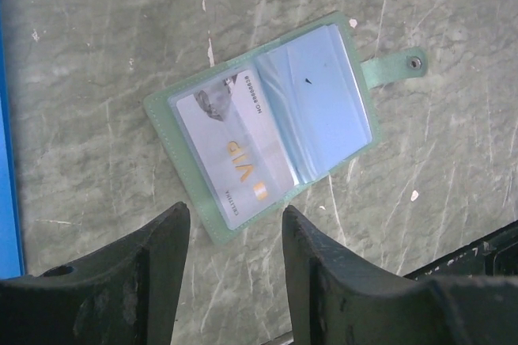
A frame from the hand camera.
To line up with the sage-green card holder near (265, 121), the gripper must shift right.
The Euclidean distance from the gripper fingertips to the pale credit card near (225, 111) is 0.085 m.
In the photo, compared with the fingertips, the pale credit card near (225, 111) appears higher.
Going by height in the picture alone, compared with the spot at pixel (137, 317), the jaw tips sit higher.
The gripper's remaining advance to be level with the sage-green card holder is 0.087 m.
